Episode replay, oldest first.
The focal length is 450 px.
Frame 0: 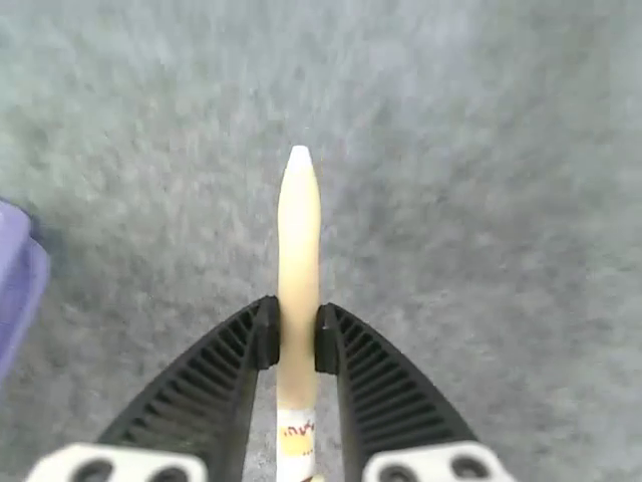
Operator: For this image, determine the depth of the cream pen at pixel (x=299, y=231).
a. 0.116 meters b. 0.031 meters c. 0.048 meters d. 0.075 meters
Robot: a
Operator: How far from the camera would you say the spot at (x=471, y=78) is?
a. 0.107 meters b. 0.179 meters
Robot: b
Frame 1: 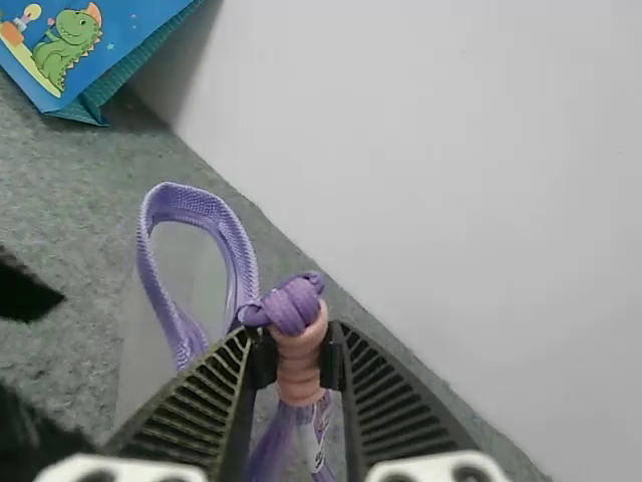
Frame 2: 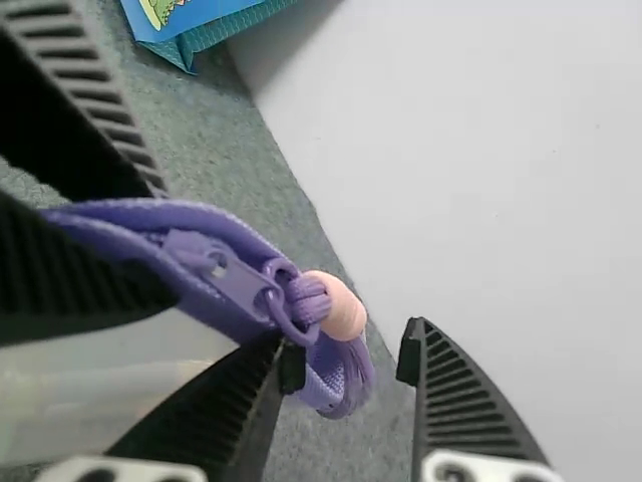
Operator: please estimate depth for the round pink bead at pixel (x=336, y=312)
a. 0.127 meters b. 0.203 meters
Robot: a
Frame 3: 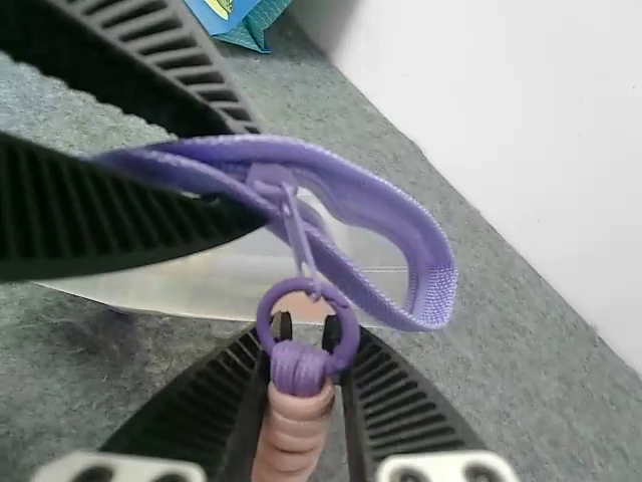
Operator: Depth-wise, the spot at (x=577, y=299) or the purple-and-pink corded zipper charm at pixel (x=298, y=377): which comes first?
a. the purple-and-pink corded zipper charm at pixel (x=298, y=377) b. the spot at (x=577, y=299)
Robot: a
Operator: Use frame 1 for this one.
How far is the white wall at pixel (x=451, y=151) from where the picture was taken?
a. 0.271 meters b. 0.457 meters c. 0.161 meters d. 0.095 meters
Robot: b
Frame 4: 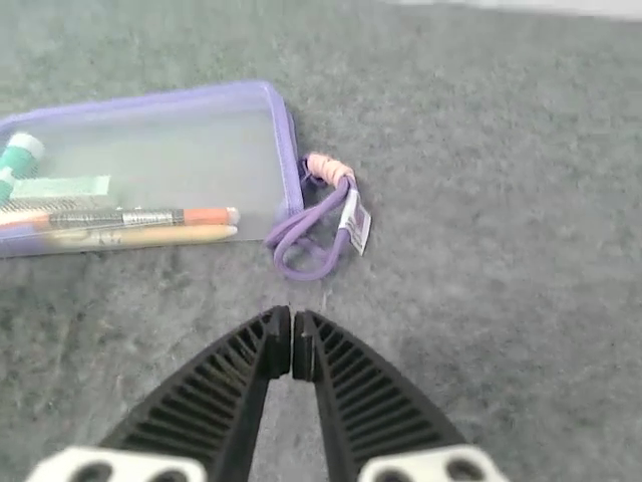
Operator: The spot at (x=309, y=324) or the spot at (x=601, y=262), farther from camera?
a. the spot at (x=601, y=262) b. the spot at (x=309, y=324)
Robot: a
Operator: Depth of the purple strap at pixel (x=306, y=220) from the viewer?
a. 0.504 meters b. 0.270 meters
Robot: b
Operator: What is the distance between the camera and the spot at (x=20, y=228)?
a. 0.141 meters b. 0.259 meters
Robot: b
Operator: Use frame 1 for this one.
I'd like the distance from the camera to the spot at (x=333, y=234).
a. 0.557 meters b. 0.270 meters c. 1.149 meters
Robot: a
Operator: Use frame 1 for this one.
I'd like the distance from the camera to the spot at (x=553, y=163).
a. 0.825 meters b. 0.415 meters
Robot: b
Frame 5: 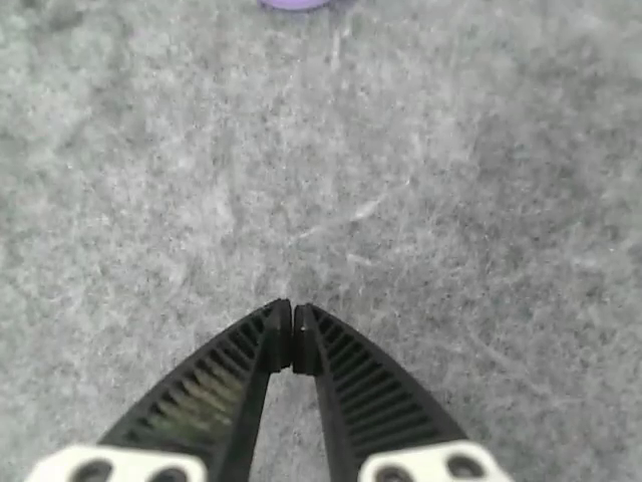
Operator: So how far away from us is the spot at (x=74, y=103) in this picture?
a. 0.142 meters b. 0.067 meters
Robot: a
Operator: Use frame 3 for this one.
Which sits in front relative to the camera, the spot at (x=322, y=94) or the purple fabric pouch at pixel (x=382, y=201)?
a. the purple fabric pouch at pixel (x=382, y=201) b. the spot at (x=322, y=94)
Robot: a
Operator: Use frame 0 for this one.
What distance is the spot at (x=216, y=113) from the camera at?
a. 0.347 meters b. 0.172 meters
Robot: b
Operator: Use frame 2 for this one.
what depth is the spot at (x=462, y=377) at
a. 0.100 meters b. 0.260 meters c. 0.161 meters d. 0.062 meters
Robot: a
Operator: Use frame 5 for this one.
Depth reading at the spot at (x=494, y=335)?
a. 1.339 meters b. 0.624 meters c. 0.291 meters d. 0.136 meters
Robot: d
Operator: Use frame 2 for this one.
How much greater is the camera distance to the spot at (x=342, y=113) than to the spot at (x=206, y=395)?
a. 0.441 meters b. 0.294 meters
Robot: a
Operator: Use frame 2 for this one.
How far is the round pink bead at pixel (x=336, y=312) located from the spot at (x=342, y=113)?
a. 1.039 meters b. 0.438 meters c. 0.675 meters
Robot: b
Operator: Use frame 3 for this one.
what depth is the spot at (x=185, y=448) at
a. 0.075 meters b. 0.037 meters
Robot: a
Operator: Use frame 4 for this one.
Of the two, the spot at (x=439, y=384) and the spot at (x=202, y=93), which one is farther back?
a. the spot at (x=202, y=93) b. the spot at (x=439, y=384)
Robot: a
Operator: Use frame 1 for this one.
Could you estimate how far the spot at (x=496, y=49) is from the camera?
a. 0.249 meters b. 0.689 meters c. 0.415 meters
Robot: c
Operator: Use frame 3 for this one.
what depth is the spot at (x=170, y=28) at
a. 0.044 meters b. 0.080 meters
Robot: b
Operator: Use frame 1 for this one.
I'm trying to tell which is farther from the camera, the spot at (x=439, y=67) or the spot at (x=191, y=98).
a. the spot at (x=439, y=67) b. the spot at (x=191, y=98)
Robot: b
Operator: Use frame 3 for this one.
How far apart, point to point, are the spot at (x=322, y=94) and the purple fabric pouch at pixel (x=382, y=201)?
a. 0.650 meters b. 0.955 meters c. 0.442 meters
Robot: c
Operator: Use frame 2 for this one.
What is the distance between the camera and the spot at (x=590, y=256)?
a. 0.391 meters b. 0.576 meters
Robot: a
